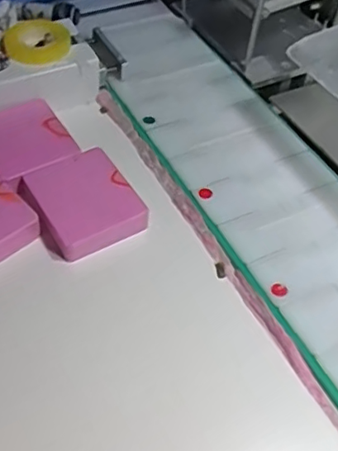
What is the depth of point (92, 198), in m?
0.418
